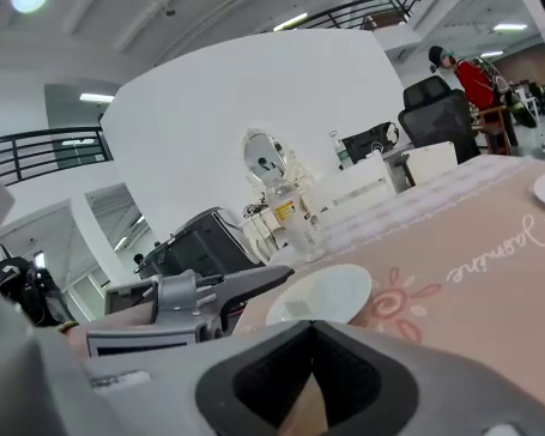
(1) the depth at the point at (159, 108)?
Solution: 2.11 metres
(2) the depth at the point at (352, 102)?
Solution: 1.55 metres
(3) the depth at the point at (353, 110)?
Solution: 1.57 metres
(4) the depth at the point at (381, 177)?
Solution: 0.63 metres
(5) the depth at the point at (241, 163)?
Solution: 2.01 metres
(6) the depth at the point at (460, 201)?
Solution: 0.21 metres
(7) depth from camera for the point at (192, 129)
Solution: 2.06 metres
